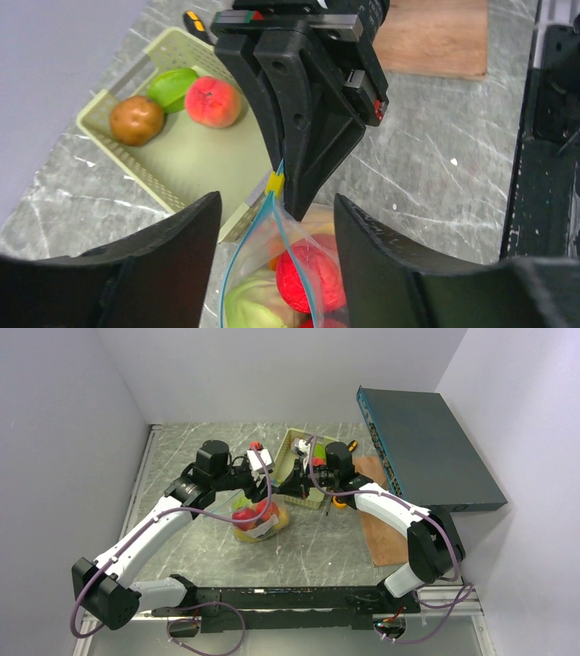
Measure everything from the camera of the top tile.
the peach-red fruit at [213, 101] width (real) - 3.1 inches
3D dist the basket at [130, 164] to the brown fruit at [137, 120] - 2.7 inches
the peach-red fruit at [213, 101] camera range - 16.4 inches
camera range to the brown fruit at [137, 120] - 16.9 inches
